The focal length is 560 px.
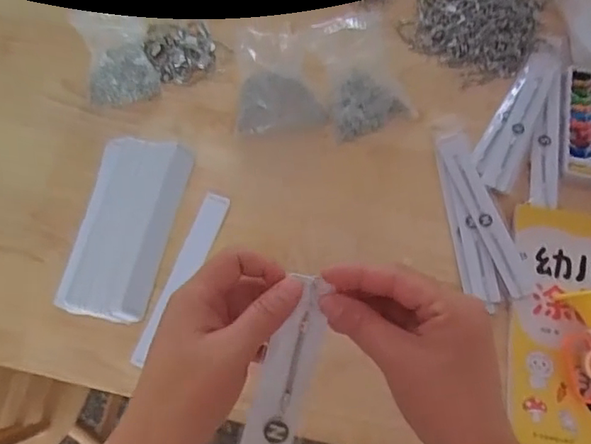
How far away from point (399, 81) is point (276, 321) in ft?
1.603

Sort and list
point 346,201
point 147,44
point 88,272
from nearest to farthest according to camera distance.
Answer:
point 88,272 < point 346,201 < point 147,44

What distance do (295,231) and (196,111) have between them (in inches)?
7.94

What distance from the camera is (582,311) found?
22.29 inches

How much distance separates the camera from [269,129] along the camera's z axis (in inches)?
26.24

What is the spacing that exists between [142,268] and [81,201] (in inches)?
4.59

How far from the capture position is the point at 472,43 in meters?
0.731

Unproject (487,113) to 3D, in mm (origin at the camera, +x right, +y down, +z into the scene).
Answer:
(238, -135, 691)

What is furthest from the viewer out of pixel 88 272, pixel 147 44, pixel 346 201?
pixel 147 44

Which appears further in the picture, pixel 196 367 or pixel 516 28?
pixel 516 28

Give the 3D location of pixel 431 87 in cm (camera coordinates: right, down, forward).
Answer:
(17.3, -17.1, 70.9)

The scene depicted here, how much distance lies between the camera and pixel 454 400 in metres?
0.282

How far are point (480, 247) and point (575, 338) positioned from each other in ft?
0.429

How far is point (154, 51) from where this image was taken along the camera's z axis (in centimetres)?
71.2

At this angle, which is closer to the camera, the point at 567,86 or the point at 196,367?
the point at 196,367

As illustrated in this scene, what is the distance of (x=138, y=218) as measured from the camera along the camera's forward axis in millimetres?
609

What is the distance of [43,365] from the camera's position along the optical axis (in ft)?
1.822

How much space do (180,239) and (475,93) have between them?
0.410 m

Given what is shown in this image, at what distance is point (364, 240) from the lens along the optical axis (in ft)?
2.068

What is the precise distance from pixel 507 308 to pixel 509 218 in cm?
10.4

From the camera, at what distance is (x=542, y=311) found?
59.2cm

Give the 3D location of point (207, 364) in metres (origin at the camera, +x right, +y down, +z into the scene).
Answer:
(-0.045, 0.073, 0.286)

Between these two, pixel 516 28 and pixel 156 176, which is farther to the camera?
pixel 516 28
